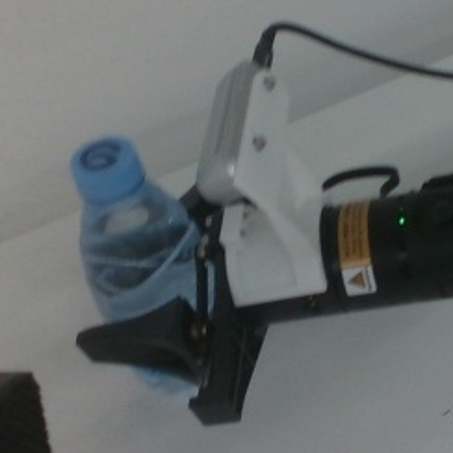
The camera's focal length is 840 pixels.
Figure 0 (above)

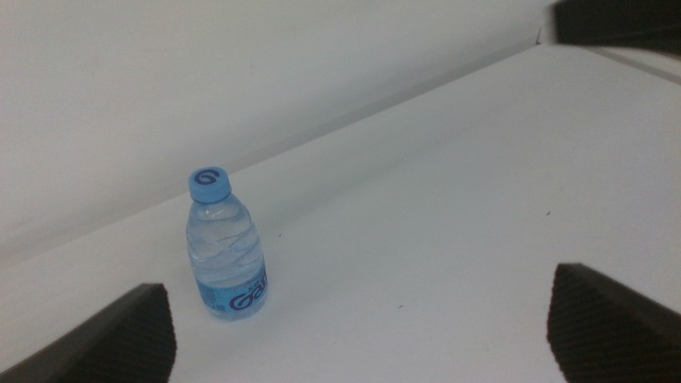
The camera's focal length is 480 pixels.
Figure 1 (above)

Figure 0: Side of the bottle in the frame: left.
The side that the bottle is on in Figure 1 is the left.
